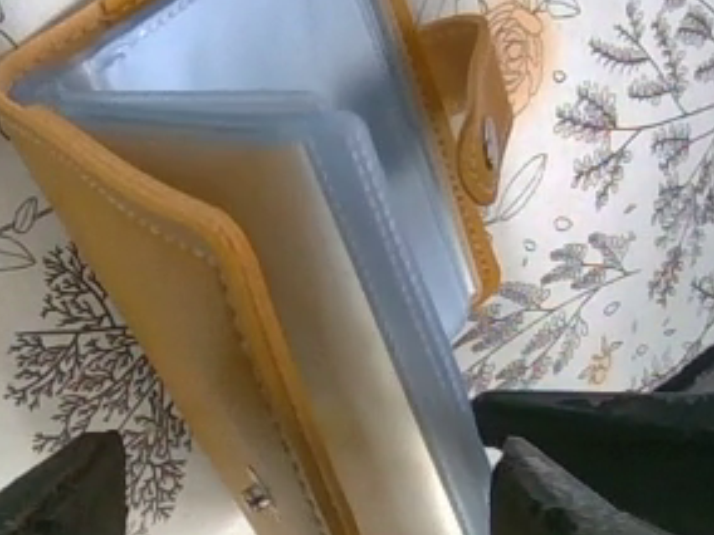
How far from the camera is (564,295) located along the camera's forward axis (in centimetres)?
27.9

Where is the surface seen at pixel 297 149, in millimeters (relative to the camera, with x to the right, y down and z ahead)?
(-7, -14, 133)

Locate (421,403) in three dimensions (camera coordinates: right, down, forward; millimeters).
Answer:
(9, 19, 153)

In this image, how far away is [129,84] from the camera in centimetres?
17.6

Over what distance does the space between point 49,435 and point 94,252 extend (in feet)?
0.118

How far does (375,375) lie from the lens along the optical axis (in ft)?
0.494

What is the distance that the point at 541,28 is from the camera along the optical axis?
25.0cm

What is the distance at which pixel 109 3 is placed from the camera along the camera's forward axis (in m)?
0.173

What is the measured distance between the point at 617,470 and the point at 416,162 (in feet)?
0.238

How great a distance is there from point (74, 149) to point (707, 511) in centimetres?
12.9

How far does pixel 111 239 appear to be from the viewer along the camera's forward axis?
158mm

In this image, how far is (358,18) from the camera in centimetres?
20.8

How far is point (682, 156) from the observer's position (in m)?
0.303

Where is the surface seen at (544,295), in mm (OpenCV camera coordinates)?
(46, 7, 272)

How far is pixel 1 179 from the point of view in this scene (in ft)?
0.549
